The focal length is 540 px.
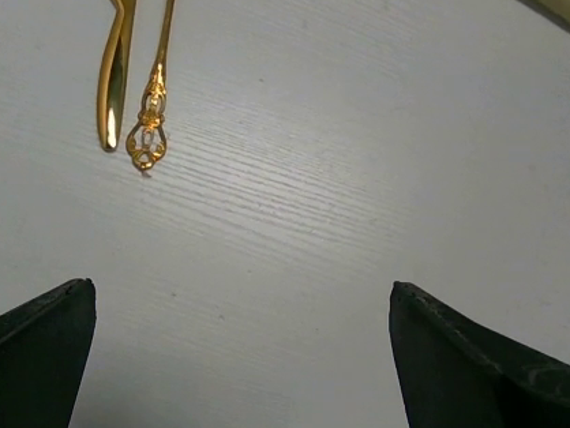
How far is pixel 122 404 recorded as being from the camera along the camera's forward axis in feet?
1.077

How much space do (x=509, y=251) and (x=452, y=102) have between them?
117 mm

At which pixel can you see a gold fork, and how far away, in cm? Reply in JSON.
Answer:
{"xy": [164, 37], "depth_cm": 35.5}

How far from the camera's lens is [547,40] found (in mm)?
423

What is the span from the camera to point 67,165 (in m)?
0.334

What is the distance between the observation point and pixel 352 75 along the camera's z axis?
38.4 cm

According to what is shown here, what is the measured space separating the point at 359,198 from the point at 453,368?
281 millimetres

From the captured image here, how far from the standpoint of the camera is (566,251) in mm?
410

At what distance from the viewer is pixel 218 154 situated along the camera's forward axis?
357mm

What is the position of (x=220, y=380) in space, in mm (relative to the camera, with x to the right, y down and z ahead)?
(-42, 109, 343)

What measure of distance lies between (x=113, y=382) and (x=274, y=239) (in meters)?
0.138

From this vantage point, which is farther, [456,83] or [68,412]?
[456,83]

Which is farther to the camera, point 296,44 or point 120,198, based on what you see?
point 296,44

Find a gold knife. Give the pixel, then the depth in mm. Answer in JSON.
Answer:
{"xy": [115, 51], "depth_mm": 345}

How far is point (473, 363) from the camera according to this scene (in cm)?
8.9

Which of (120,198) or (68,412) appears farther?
(120,198)

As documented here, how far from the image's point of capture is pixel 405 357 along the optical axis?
13.2cm

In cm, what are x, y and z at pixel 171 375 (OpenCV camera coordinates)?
(-7.3, 10.4, 33.7)

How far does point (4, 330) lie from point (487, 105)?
38.1 centimetres
